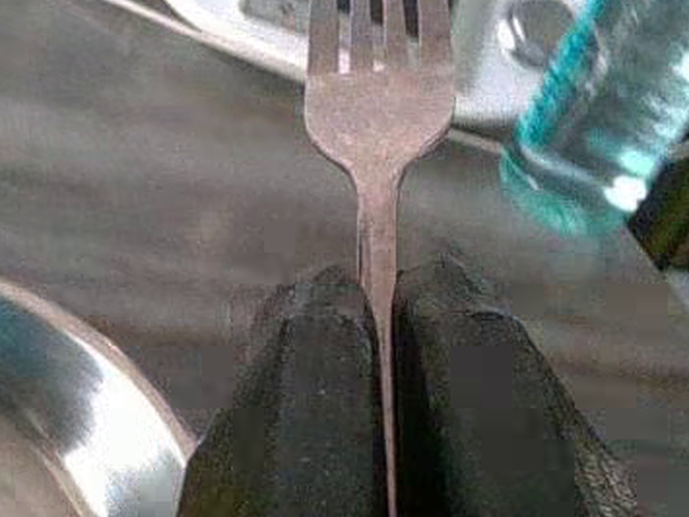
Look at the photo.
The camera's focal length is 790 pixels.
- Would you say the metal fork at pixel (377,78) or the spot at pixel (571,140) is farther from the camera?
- The more distant is the spot at pixel (571,140).
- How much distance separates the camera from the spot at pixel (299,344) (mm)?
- About 72 mm.
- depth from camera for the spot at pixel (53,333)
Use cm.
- That's 17.5 cm.
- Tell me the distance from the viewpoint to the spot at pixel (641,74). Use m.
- Approximately 0.363 m.
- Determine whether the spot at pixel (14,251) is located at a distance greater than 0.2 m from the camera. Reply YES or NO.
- YES.
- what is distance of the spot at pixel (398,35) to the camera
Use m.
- Maybe 0.129 m.
